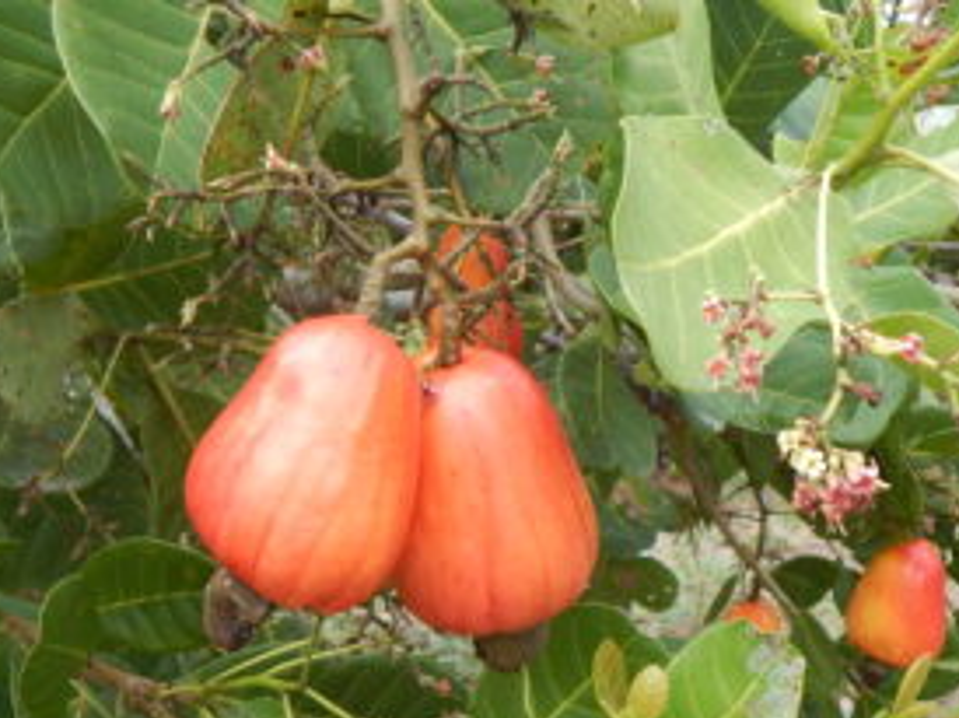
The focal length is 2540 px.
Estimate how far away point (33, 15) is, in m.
0.698
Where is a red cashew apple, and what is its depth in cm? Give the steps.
Position in the image: (313, 467)
Edge pixels: (274, 600), (358, 316)
Size in pixels = √((358 − 274)² + (600 − 316)²) = 296 px
Actual size ≈ 7.2 cm
Distance = focal length × actual size / size in pixels = 2540 × 7.2 / 296 = 61.8 cm
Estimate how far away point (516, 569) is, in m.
0.640
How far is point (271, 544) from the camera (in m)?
0.623
